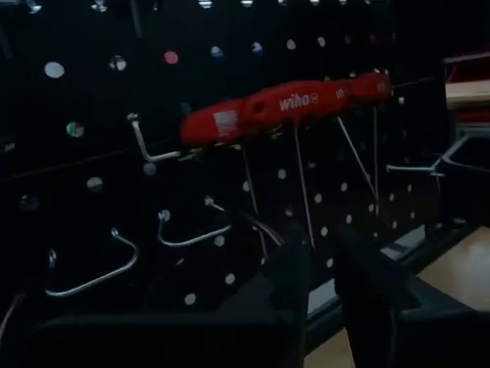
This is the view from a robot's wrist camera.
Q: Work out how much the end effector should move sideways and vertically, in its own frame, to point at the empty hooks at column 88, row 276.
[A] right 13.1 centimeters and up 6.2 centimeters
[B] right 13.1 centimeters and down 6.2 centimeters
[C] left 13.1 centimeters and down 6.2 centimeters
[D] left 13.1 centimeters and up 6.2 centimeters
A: C
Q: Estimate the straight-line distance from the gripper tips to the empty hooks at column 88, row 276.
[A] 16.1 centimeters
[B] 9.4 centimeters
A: A
